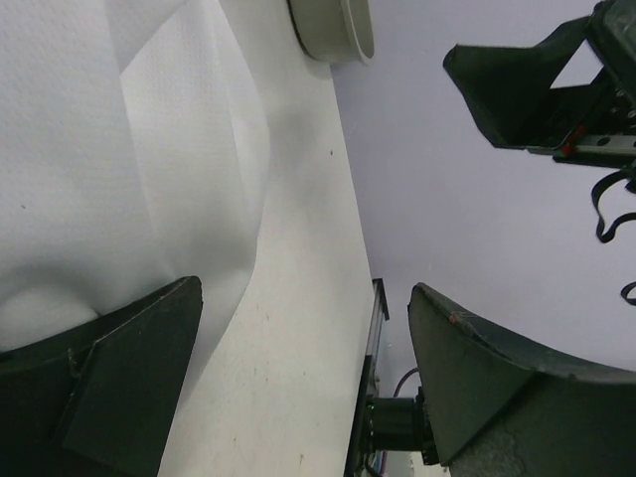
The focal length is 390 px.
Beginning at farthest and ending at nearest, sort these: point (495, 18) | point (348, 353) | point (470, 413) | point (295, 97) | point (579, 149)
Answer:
point (495, 18)
point (348, 353)
point (295, 97)
point (579, 149)
point (470, 413)

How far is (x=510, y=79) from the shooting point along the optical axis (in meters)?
0.244

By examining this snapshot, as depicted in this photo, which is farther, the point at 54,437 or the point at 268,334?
the point at 268,334

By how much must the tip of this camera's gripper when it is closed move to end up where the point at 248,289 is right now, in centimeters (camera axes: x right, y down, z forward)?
(-3.7, 1.2, 9.5)

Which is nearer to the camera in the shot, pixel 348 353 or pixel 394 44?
pixel 348 353

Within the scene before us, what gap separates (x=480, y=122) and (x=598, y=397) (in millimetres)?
250

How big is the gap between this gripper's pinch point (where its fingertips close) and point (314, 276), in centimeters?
22.7

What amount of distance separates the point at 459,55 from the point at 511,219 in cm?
51.0

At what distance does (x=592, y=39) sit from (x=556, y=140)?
3.72 inches

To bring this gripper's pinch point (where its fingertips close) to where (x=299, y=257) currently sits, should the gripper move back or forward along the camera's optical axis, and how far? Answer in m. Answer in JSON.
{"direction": "forward", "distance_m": 0.192}

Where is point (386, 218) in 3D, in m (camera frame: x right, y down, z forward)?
(0.129, -0.046, 0.718)

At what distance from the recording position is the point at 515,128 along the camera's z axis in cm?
26.1

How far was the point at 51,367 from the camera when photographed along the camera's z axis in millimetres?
68

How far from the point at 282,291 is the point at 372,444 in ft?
0.947

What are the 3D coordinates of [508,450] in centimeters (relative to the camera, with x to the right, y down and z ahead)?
(3.5, 3.8, 7.1)

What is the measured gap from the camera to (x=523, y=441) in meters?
0.066

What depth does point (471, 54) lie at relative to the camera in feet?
0.765

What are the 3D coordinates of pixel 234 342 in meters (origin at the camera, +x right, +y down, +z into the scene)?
(-0.046, 0.056, 0.220)

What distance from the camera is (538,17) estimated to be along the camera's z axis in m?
0.553

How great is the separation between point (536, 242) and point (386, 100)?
14.06 inches

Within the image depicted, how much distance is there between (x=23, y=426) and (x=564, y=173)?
733 mm

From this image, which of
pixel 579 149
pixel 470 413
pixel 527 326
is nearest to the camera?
pixel 470 413

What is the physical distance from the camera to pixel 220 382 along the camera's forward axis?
0.661ft

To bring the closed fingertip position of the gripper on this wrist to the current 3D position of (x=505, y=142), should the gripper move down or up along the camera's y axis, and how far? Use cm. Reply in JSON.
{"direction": "up", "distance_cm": 8.6}

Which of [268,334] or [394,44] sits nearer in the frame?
[268,334]

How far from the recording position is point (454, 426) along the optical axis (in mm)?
97

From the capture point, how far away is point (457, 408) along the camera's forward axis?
95mm
